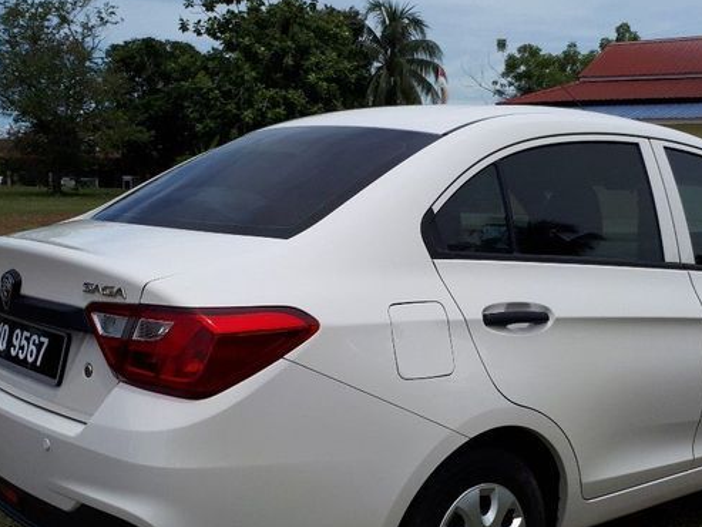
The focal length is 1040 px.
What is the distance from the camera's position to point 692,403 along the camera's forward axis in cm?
369

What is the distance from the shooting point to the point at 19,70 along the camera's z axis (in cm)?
4883

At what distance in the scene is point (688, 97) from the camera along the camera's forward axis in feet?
102

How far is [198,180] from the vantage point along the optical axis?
363 cm

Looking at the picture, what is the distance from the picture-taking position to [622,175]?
375 centimetres

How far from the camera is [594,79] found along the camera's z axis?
3393 cm

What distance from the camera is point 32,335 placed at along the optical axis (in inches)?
120

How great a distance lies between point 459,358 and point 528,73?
4670 centimetres

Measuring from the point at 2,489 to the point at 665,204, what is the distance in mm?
2478

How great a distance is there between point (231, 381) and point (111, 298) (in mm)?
400

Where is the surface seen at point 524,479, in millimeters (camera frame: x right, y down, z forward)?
(538, 668, 3161)

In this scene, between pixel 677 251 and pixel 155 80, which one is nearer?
pixel 677 251

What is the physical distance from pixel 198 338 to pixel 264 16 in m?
42.1

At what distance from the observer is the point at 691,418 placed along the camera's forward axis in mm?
3701

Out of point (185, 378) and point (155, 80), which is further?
point (155, 80)

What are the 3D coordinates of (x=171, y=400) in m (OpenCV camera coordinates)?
(-0.45, 0.34, 2.58)

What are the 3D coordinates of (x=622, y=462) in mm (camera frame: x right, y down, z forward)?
(930, 679, 3485)

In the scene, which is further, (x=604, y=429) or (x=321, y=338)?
(x=604, y=429)

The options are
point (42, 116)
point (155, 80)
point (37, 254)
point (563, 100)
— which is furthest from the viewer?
point (155, 80)

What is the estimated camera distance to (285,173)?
3.37 m

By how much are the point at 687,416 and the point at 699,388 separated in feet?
0.38

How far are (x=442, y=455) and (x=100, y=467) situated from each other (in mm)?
925

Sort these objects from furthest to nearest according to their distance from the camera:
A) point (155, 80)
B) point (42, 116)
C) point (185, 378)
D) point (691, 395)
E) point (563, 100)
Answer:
1. point (155, 80)
2. point (42, 116)
3. point (563, 100)
4. point (691, 395)
5. point (185, 378)
